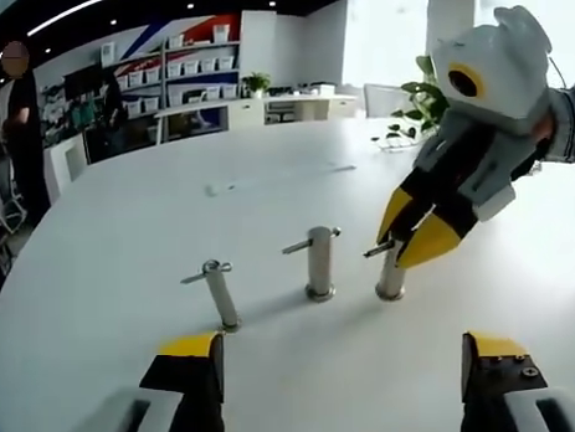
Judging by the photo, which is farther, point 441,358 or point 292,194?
point 292,194

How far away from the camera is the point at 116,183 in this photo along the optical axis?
0.555 m

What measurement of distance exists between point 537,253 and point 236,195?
473 millimetres

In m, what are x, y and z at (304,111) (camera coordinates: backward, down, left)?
(-3.572, -1.504, -0.208)

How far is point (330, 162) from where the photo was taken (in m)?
0.572

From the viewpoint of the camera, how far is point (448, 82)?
0.131 meters

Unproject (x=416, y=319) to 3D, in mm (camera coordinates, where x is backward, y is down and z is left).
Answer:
(-191, 89, -106)

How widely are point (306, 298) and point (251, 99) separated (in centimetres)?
303.2

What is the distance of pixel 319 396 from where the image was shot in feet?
0.473

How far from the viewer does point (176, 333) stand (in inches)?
7.72

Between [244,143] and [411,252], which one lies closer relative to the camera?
[411,252]

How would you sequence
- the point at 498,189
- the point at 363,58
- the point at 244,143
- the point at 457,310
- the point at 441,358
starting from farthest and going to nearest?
the point at 363,58 > the point at 244,143 > the point at 457,310 > the point at 441,358 > the point at 498,189

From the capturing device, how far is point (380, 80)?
329.8 cm

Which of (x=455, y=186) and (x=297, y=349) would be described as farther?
(x=297, y=349)

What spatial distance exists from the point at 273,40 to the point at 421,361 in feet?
19.692

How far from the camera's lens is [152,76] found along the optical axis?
414.6 cm

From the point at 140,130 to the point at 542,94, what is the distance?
220.58 inches

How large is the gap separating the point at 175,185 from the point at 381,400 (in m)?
0.497

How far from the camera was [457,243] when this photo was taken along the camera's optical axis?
14.7 centimetres

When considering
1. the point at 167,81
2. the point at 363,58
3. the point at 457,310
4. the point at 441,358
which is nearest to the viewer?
the point at 441,358

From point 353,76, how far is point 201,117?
2.709m

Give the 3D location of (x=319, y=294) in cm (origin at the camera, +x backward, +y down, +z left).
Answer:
(-22.3, 6.9, -2.7)

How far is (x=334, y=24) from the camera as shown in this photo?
12.835 feet
